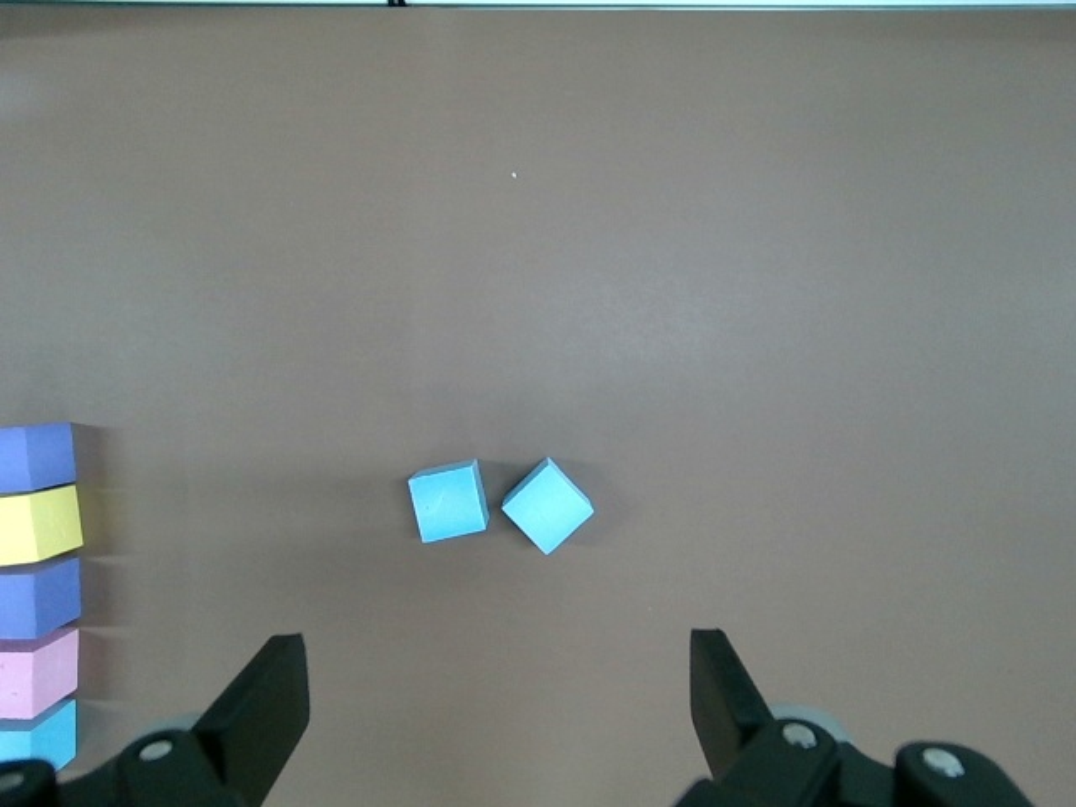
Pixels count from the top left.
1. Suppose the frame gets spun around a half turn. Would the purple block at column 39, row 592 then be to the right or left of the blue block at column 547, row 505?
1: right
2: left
1: right
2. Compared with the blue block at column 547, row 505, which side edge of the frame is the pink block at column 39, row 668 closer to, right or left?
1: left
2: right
1: left
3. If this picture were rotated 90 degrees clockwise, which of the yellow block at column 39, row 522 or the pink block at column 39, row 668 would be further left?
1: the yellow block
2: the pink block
2: the pink block
